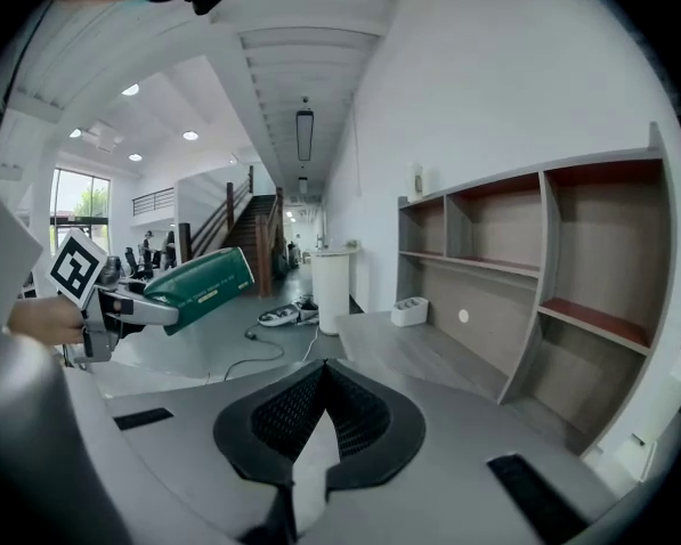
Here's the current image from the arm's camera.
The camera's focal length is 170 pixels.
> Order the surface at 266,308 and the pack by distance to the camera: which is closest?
I'd say the pack.
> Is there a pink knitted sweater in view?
No
